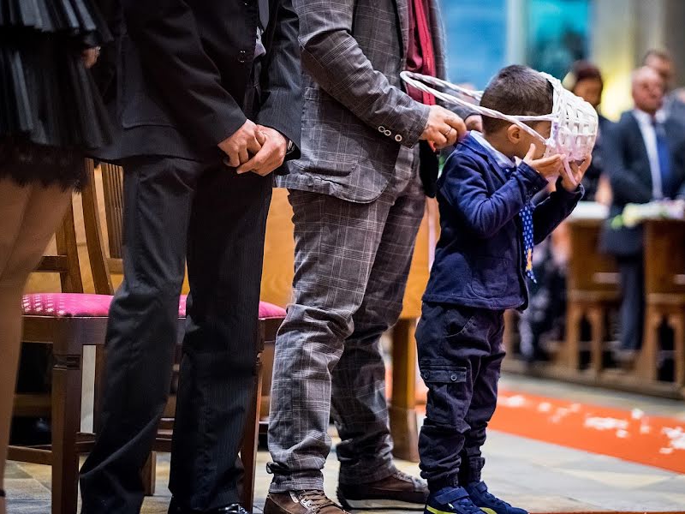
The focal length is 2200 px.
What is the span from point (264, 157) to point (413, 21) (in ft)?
4.56

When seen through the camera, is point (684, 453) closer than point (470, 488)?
No

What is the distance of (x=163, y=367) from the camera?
12.9ft

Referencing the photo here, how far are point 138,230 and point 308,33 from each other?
1.17 m

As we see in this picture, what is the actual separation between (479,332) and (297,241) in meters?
0.48

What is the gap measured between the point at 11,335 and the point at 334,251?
1.31 meters

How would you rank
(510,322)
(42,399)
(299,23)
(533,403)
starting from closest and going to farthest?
(299,23)
(42,399)
(533,403)
(510,322)

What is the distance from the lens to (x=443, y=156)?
8.73 metres

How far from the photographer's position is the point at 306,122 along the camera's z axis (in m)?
5.15

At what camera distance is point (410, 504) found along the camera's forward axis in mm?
5601

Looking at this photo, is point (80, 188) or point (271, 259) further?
point (271, 259)

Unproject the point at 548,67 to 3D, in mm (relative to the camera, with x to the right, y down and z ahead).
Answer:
(2535, -2335, 27063)

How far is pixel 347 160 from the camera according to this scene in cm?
503

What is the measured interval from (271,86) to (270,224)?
2665mm

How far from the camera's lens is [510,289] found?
5.10 metres

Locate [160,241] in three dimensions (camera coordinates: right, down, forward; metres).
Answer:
(-0.33, -0.03, 3.94)

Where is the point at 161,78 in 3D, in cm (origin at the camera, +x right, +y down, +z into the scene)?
(-33, -32, 398)

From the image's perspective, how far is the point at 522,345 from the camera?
1472cm

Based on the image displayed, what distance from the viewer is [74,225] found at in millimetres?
5520

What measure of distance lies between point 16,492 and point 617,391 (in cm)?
750

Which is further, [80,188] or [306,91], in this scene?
[306,91]

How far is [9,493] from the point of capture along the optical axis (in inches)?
226

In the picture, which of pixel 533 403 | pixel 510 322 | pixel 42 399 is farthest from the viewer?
pixel 510 322
